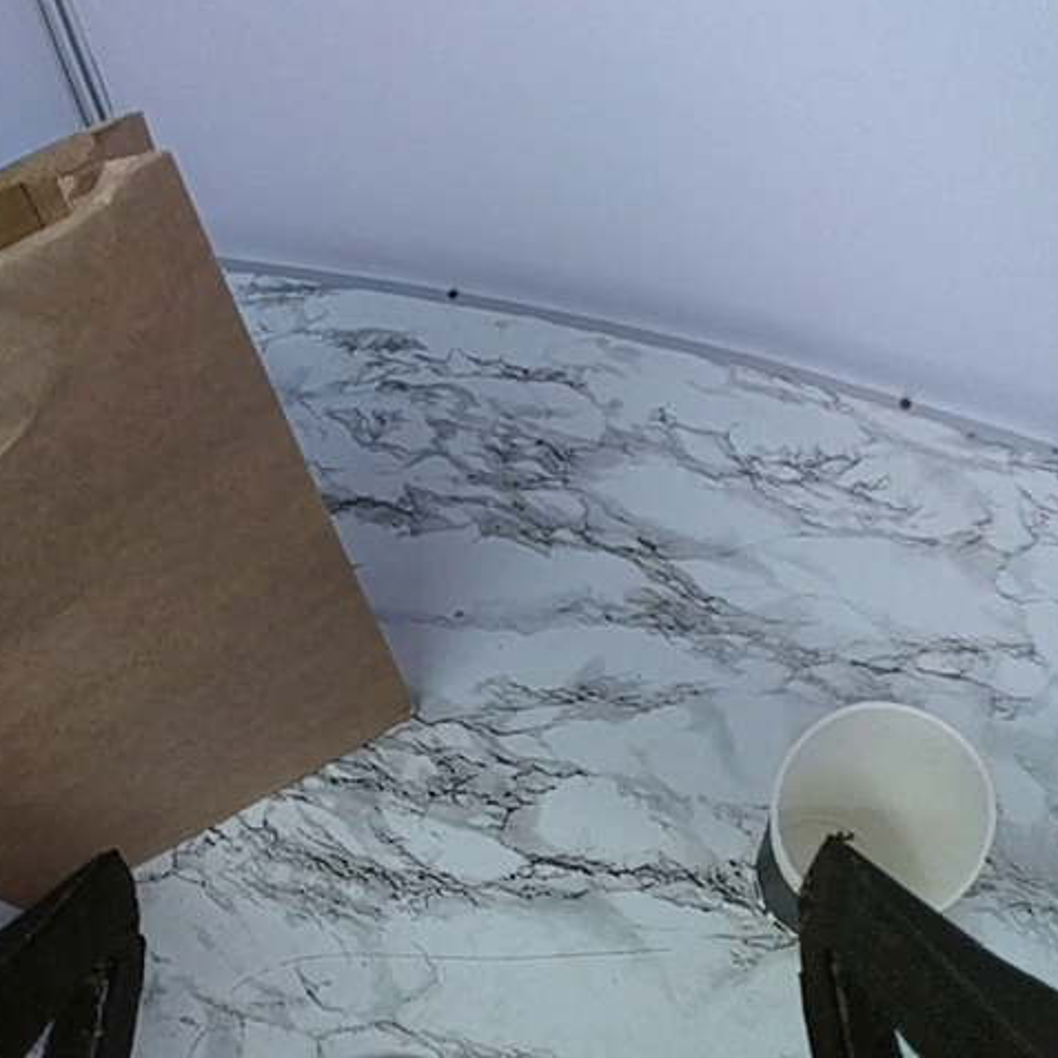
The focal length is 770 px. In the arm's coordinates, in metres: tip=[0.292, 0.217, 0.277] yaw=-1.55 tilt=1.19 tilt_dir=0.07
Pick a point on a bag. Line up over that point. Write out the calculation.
Bag: pixel (74, 626)
Where the gripper would land: (557, 1028)
Gap right in the image ~ -0.160 m
Gap up in the image ~ 0.121 m
Image right, in the arm's axes = (cos(yaw), sin(yaw)) = (cos(-1.55), sin(-1.55)) = (0.021, -1.000)
Image up, in the arm's axes = (-sin(yaw), cos(yaw)) = (1.000, 0.021)
Move = gap right * image right + gap up * image up = -0.160 * (0.021, -1.000) + 0.121 * (1.000, 0.021) = (0.118, 0.163) m
Goal = tip + move = (0.292, 0.217) + (0.118, 0.163) = (0.410, 0.380) m
Distance to move = sqrt(0.118**2 + 0.163**2) = 0.201 m
Lined up before moving (within 0.02 m)? 0.201 >= 0.02, so no
